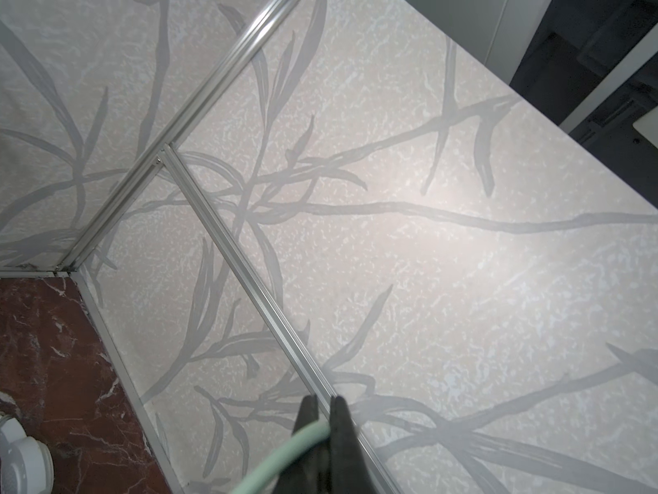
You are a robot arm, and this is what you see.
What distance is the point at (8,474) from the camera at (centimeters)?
36.9 cm.
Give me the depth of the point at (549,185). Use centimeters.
44.7 cm.
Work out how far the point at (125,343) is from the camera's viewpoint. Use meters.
0.660 m.
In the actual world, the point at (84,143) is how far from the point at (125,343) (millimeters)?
432 mm.
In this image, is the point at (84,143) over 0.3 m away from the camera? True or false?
True.
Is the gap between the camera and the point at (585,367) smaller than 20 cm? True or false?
False.
